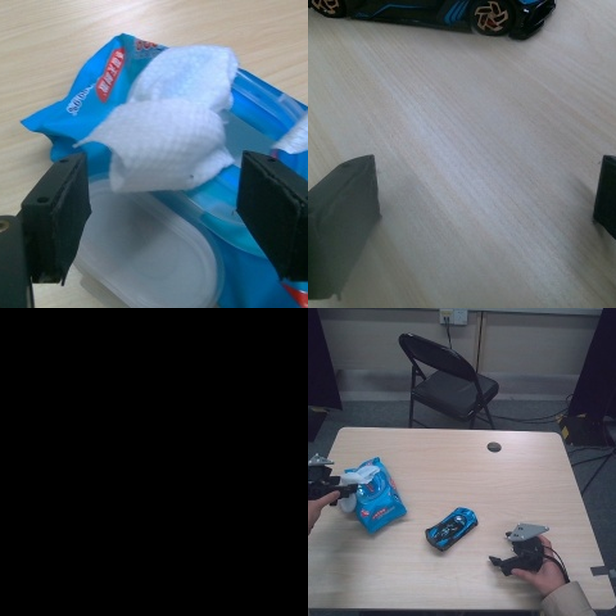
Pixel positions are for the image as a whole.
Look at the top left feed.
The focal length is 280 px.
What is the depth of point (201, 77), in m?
0.132
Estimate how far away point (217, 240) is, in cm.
12.7
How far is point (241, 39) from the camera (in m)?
0.282
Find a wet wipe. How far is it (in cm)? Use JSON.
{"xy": [167, 131], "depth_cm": 10.5}
